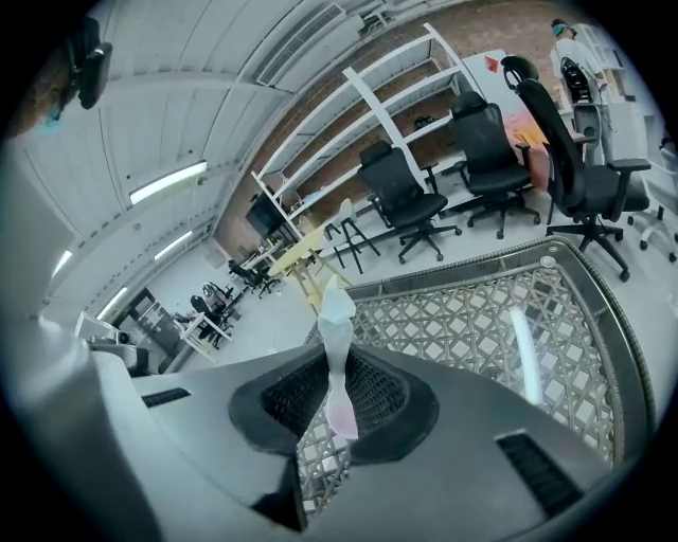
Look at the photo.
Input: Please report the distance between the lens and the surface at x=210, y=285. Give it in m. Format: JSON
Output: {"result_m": 3.70}
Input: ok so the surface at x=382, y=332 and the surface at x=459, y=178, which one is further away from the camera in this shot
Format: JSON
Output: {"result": "surface at x=459, y=178"}
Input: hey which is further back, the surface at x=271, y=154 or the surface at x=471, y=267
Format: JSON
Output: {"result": "surface at x=271, y=154"}
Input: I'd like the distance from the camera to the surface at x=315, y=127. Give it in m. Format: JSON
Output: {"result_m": 1.85}
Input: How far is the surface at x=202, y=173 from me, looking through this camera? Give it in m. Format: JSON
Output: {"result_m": 2.04}
